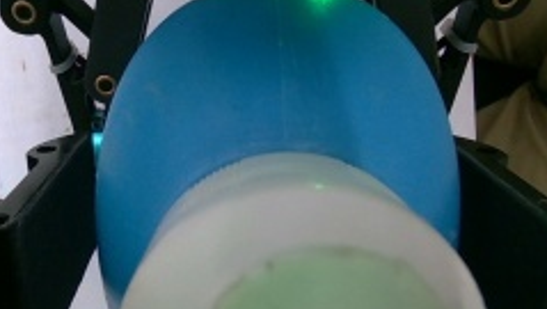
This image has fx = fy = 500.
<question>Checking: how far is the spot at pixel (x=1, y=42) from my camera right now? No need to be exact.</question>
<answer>29 centimeters</answer>
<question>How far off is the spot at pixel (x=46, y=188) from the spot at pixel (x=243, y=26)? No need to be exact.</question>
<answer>4 centimeters</answer>
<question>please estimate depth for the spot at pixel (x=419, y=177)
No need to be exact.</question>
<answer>8 centimeters</answer>
